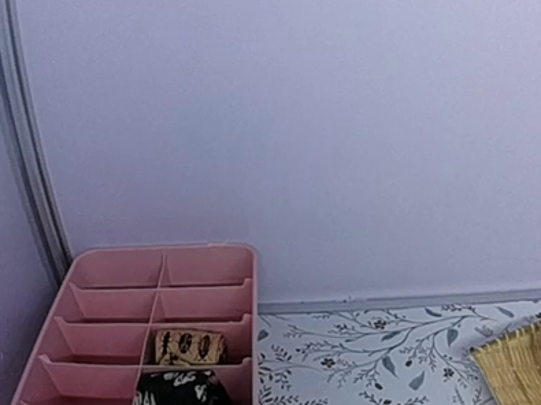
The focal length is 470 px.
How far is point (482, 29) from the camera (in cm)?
44.1
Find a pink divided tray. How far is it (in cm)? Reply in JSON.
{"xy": [122, 294], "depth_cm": 52.3}
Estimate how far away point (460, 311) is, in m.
0.605
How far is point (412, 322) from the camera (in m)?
0.589
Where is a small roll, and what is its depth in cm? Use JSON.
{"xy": [180, 346], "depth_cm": 45.6}
